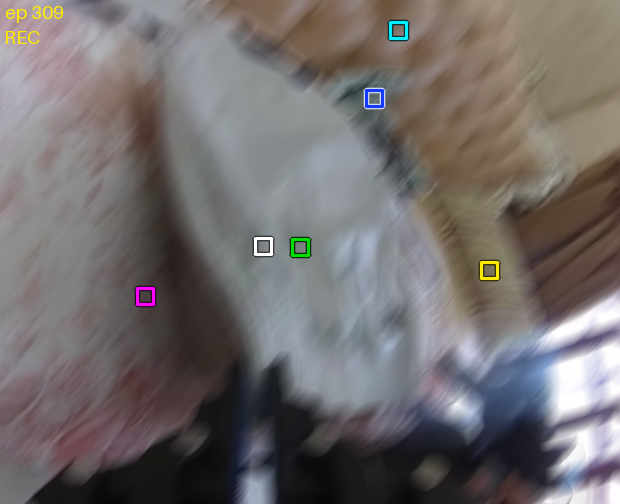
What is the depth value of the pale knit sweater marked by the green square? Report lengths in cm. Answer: 24.2 cm
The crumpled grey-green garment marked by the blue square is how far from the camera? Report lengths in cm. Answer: 67.4 cm
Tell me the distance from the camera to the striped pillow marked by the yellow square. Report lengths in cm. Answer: 90.8 cm
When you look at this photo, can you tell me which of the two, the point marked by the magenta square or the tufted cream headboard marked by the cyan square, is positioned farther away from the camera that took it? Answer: The tufted cream headboard marked by the cyan square
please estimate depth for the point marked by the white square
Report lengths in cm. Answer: 15.0 cm
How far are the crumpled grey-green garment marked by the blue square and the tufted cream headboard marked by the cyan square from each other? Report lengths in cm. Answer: 16.4 cm
